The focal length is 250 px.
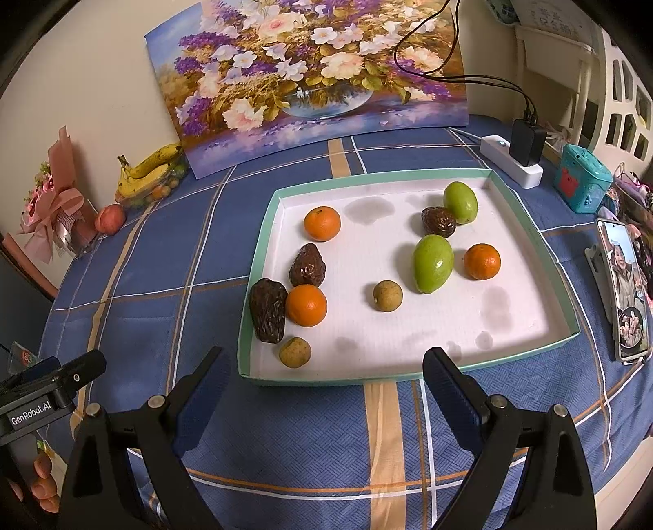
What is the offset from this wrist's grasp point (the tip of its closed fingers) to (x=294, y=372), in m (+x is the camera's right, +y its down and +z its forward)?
(-0.027, 0.040, 0.067)

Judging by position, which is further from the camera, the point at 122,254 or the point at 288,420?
the point at 122,254

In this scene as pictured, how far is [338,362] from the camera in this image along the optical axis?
7.63 inches

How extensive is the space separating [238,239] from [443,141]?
37.5 cm

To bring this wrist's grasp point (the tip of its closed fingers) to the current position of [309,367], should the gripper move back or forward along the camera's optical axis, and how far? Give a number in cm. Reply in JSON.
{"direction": "forward", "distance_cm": 6.7}

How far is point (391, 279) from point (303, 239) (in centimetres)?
10.9

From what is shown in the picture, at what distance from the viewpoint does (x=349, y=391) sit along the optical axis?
0.18 meters

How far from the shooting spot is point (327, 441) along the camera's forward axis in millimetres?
160

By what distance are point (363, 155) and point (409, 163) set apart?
0.07 meters

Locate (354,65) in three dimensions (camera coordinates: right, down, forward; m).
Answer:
(0.052, -0.373, 0.315)

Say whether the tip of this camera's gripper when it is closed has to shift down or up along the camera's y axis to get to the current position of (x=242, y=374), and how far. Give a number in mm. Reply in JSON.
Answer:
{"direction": "down", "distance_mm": 36}

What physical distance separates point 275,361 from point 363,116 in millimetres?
425

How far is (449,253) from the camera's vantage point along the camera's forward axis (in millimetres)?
190

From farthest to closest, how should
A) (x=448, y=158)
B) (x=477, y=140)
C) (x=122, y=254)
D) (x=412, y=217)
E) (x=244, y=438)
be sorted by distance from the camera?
(x=122, y=254)
(x=477, y=140)
(x=448, y=158)
(x=412, y=217)
(x=244, y=438)

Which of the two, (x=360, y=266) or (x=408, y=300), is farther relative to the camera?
(x=360, y=266)

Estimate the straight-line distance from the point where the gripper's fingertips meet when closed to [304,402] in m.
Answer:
0.08

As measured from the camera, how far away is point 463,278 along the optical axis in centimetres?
20.8

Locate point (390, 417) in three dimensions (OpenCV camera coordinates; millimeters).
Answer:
(49, 102, 162)

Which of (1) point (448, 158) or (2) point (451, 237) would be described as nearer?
(2) point (451, 237)

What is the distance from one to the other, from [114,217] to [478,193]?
0.72 metres

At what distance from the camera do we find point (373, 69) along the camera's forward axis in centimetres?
31.8

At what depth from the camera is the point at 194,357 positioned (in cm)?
22.3

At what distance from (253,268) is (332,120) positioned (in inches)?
13.03

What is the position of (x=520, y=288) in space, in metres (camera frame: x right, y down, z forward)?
(0.188, 0.008, 0.187)

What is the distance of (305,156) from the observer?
39.1cm

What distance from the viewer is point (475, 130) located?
37.0 centimetres

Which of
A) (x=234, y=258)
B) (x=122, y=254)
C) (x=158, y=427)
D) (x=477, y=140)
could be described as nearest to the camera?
(x=158, y=427)
